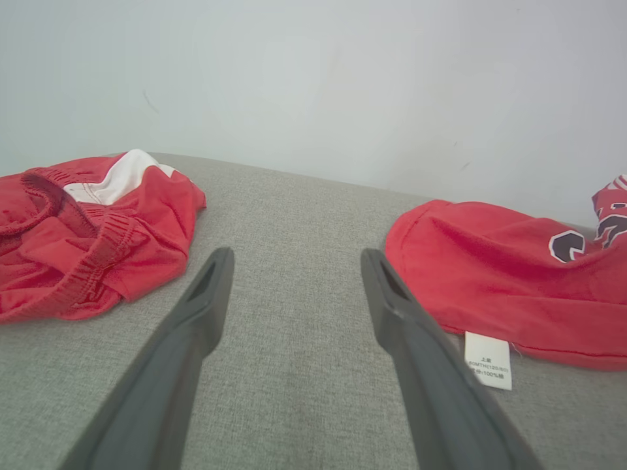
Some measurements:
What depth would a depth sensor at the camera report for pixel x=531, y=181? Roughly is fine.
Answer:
61 cm
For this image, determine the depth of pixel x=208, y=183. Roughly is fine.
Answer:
36 cm
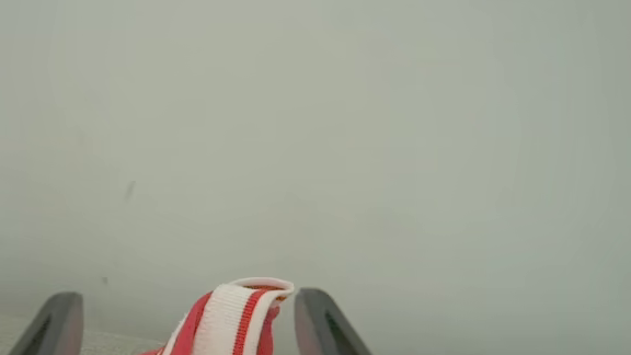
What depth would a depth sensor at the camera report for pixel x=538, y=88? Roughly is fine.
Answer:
35 cm
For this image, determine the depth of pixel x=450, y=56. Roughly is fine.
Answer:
35 cm
